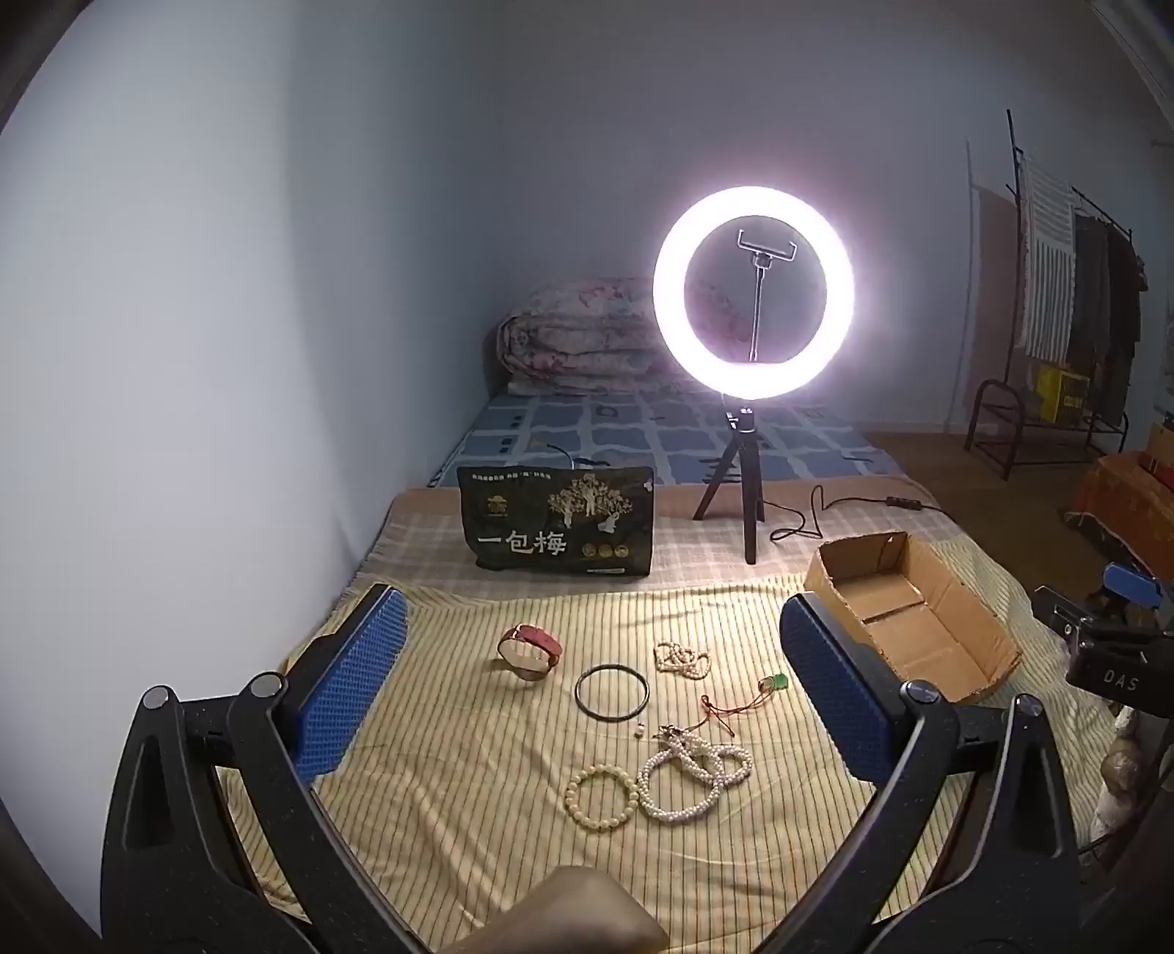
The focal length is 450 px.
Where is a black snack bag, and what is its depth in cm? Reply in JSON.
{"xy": [558, 529], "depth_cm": 54.8}
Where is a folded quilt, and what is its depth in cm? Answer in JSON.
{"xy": [580, 338], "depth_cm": 126.3}
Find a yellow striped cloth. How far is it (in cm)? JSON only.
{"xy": [456, 742], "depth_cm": 33.7}
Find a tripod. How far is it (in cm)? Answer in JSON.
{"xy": [750, 489], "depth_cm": 57.9}
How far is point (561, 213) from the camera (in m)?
1.485
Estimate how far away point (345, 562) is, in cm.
54.8
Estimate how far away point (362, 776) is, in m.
0.290
